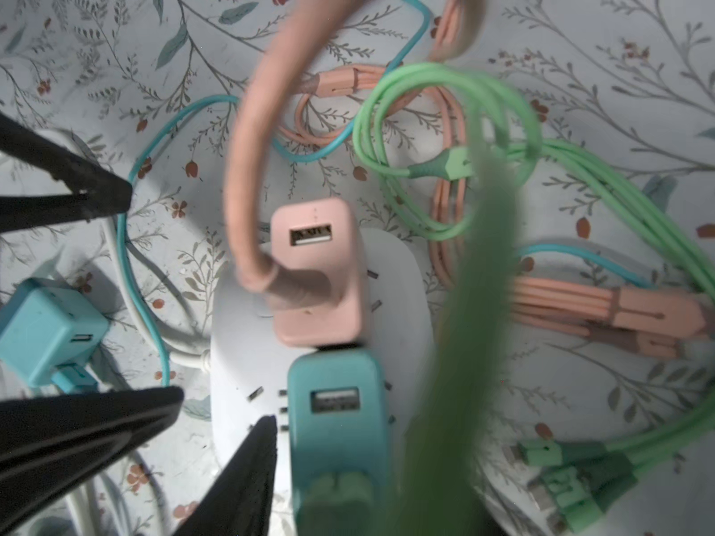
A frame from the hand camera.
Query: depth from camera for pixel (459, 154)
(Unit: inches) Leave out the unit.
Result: 5.8
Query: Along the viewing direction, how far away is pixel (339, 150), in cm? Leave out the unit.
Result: 17.8
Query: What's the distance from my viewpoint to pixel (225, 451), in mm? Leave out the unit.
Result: 125
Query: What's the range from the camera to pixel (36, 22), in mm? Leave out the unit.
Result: 241
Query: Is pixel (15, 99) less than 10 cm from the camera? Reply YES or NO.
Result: NO
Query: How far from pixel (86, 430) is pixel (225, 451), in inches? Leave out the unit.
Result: 3.0
